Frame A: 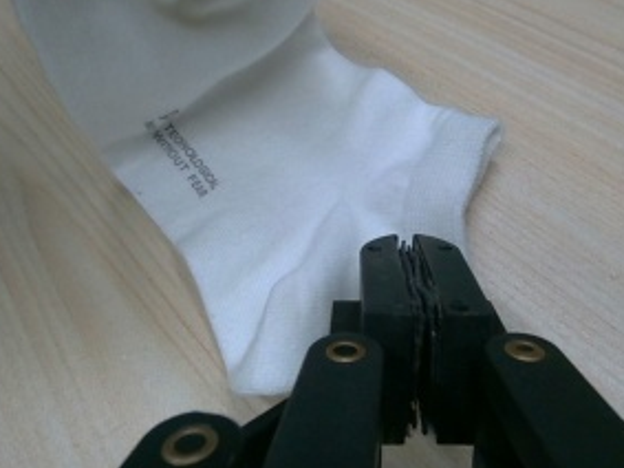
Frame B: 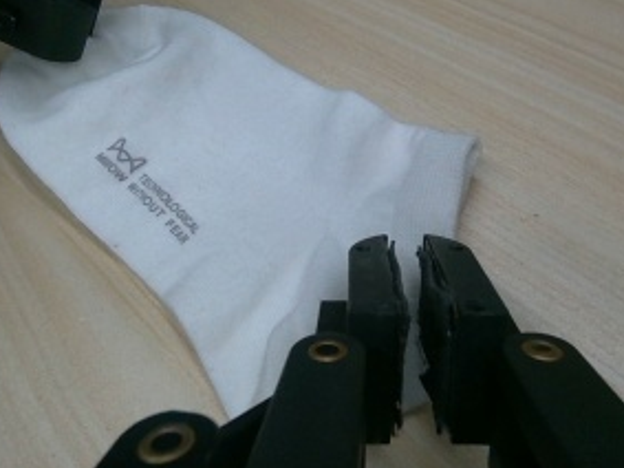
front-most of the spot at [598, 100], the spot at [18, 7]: the spot at [598, 100]
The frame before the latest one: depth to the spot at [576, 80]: 0.139 m
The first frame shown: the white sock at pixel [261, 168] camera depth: 0.127 m
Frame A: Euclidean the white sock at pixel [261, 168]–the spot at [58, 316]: 0.066 m
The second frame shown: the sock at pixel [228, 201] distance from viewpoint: 0.137 m
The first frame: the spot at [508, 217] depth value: 0.120 m
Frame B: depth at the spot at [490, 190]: 0.125 m
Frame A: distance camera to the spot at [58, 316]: 0.131 m
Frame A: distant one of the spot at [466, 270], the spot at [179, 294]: the spot at [179, 294]
